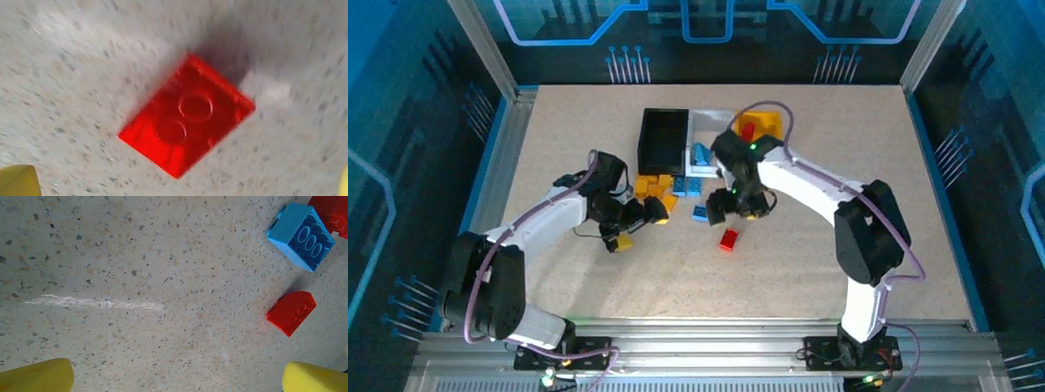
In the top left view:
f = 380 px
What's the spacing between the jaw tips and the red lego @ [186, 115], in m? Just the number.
0.052
